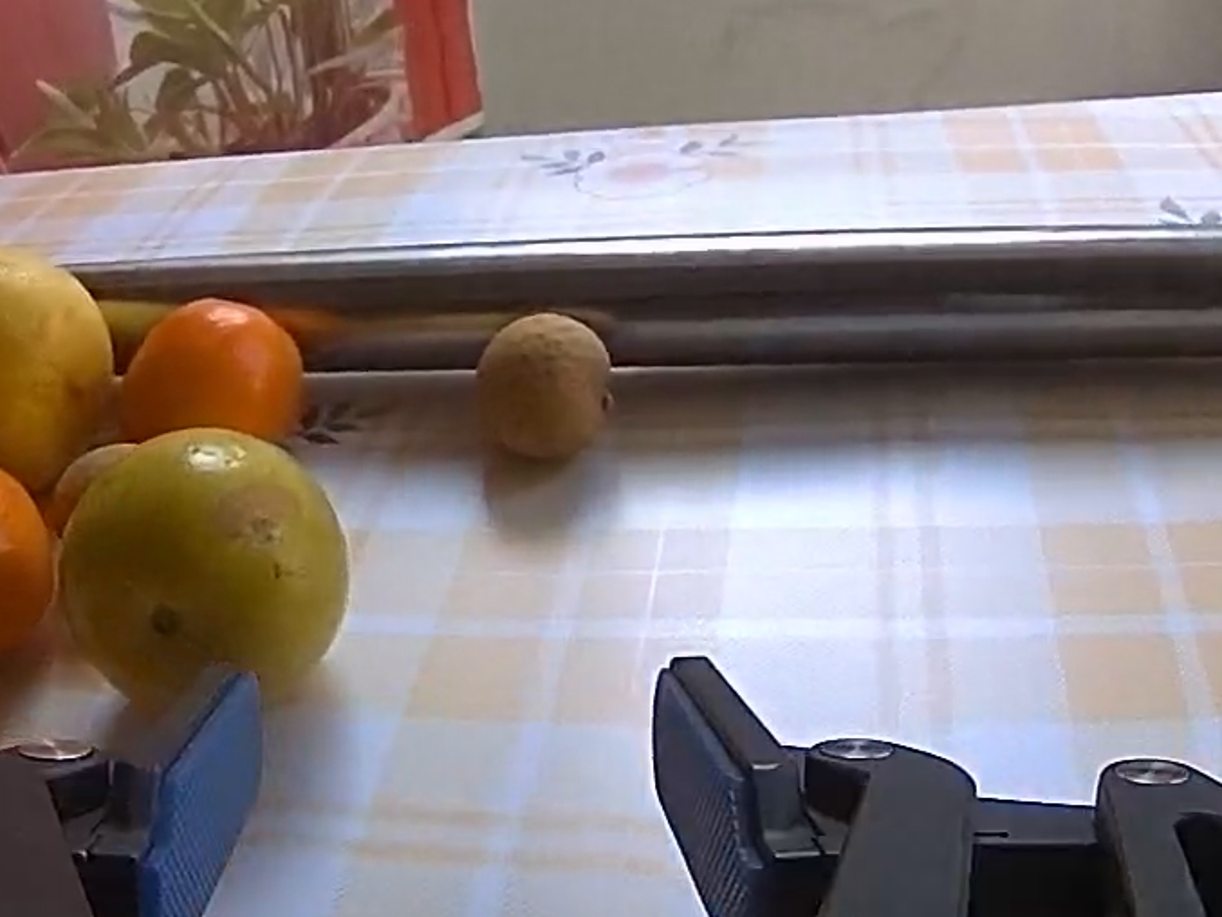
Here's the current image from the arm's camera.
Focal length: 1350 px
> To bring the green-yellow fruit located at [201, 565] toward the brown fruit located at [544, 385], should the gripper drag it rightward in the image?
yes
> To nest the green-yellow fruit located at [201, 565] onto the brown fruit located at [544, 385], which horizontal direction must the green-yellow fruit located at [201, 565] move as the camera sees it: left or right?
right
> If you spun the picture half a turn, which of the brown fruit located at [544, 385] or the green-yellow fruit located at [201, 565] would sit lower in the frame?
the brown fruit
